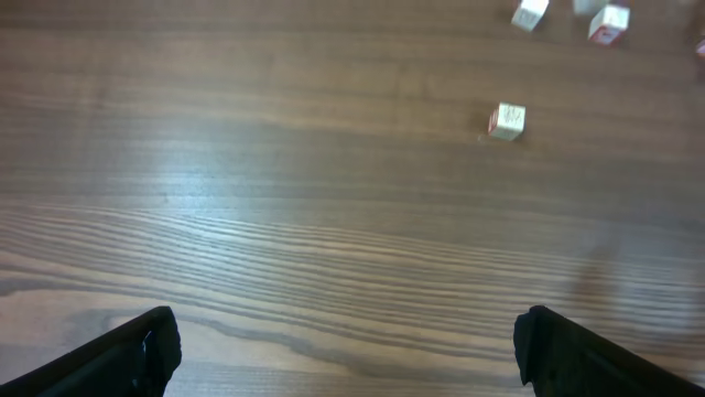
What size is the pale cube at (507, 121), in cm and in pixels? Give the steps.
Physical size: about 4.1 cm
Edges: (504, 139), (511, 103)
Size in pixels = sqrt((511 - 504)^2 + (139 - 103)^2) = 37 px
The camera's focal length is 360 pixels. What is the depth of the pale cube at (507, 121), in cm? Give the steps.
Depth = focal length * physical size / size in pixels = 360 * 4.1 / 37 = 39.9 cm
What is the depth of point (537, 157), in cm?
43.0
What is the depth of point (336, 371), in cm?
36.6
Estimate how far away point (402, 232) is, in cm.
40.3
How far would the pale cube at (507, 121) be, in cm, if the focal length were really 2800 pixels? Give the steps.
Depth = focal length * physical size / size in pixels = 2800 * 4.1 / 37 = 310.3 cm
